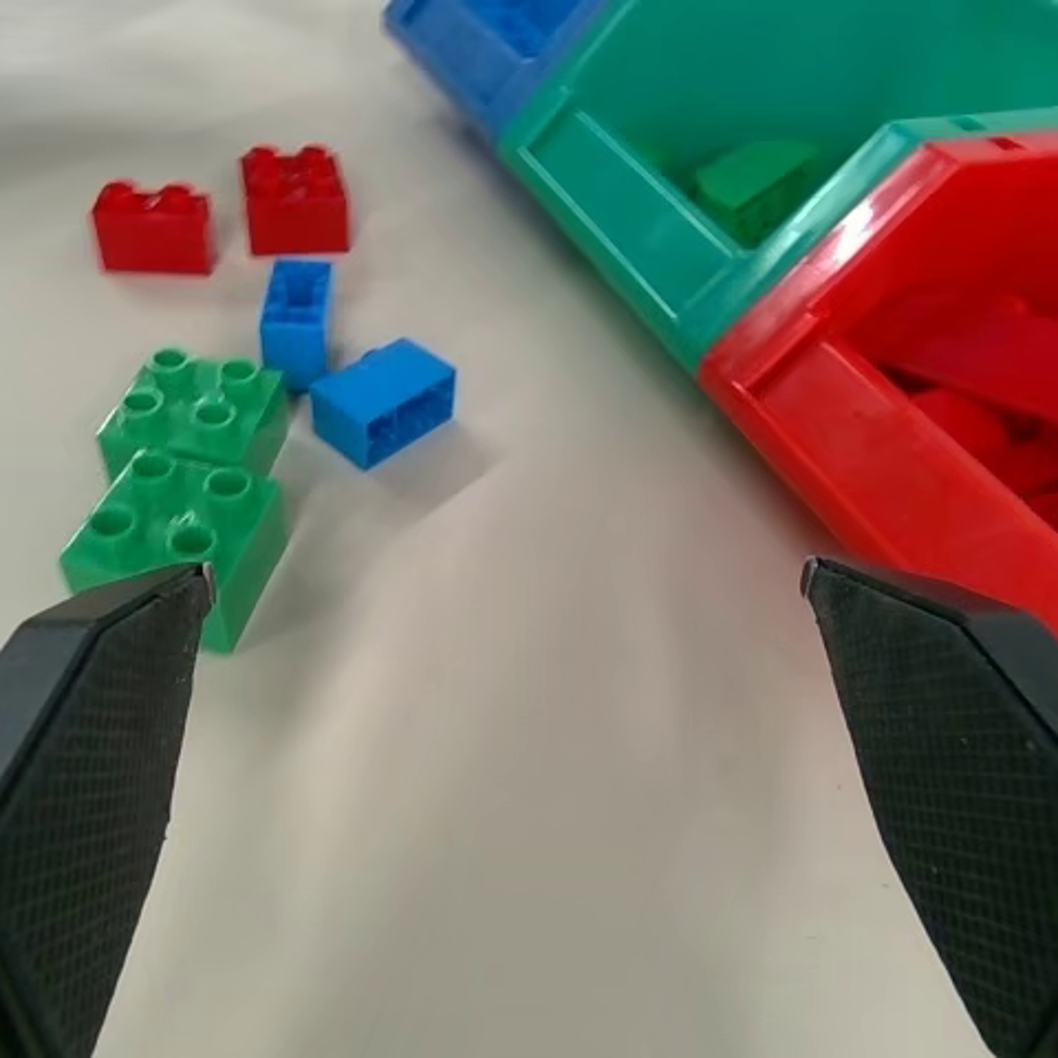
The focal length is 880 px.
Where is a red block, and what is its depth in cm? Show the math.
Location: (148, 230)
Opposite edges: (93, 226), (209, 229)
Span in pixels = sqrt((209 - 93)^2 + (229 - 226)^2) = 116 px
Real span: about 3.3 cm
Distance = focal length * real span / span in pixels = 880 * 3.3 / 116 = 25.0 cm
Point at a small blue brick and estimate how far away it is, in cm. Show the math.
Location: (384, 402)
Opposite edges: (322, 437), (448, 363)
Span in pixels = sqrt((448 - 322)^2 + (437 - 363)^2) = 146 px
Real span: about 3.7 cm
Distance = focal length * real span / span in pixels = 880 * 3.7 / 146 = 22.3 cm
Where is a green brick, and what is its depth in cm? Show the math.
Location: (168, 512)
Opposite edges: (100, 504), (268, 577)
Span in pixels = sqrt((268 - 100)^2 + (577 - 504)^2) = 183 px
Real span: about 3.7 cm
Distance = focal length * real span / span in pixels = 880 * 3.7 / 183 = 17.8 cm
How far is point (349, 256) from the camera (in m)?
0.28
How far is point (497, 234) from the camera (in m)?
0.30
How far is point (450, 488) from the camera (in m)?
0.22
